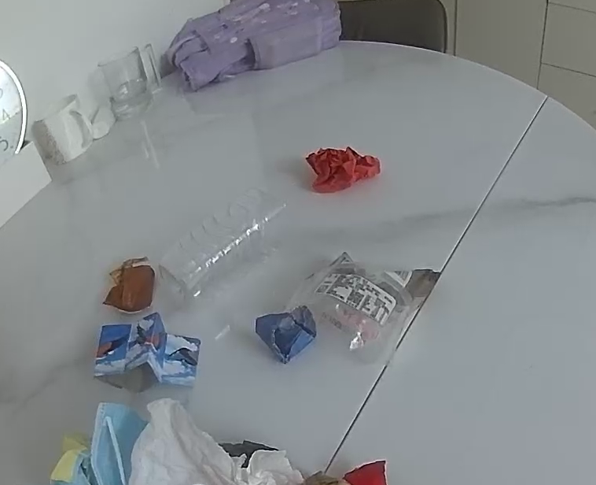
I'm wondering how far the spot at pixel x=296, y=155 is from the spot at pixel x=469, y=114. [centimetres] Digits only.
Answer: 25.1
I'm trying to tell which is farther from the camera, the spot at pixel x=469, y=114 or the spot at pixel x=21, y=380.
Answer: spot at pixel x=469, y=114
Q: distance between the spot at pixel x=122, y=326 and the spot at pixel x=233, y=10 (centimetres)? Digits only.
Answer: 86.1
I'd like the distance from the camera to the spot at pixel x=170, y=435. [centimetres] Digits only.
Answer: 26.5
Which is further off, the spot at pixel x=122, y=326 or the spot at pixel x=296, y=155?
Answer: spot at pixel x=296, y=155
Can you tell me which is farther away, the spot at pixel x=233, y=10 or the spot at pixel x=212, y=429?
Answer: spot at pixel x=233, y=10
